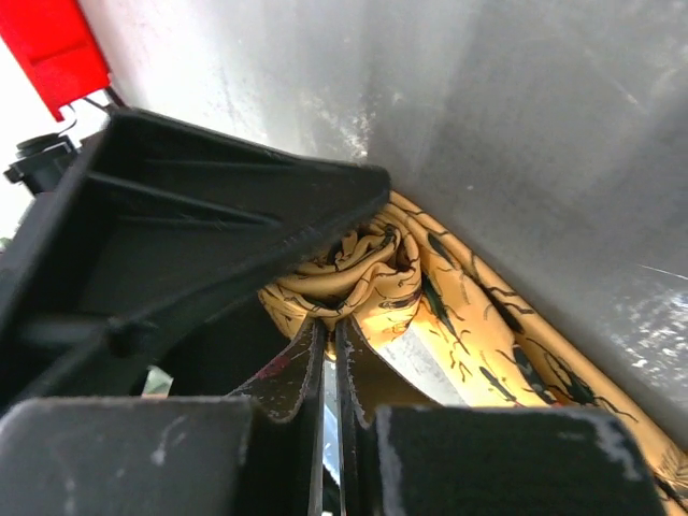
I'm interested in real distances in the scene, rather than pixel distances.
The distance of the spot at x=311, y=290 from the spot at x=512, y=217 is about 6.6cm.
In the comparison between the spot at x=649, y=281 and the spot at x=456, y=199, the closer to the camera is the spot at x=649, y=281.
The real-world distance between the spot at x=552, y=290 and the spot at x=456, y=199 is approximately 3.4cm.
